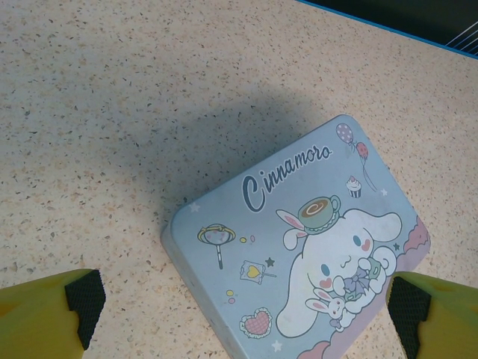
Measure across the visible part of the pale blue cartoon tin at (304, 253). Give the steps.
True span ≈ 12.6 cm
Opposite edges: (253, 167), (354, 338)
Span in pixels = √((354 - 253)² + (338 - 167)²) = 199 px
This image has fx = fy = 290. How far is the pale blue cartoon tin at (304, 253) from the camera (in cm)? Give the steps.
Depth = focal length · true span / span in pixels = 290 · 12.6 / 199 = 18.4 cm
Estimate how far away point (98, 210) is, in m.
0.221
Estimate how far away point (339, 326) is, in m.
0.181
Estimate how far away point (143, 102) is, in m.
0.259
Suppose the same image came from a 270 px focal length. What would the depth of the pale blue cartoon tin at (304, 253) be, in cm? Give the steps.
Depth = focal length · true span / span in pixels = 270 · 12.6 / 199 = 17.1 cm
